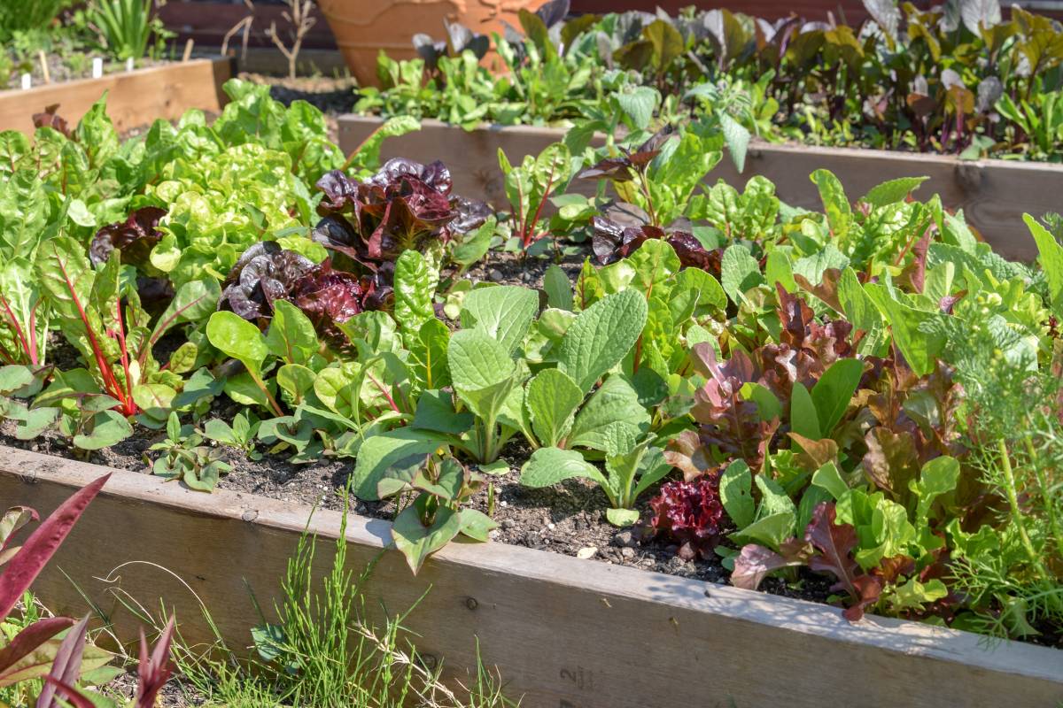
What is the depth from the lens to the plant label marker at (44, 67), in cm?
498.8
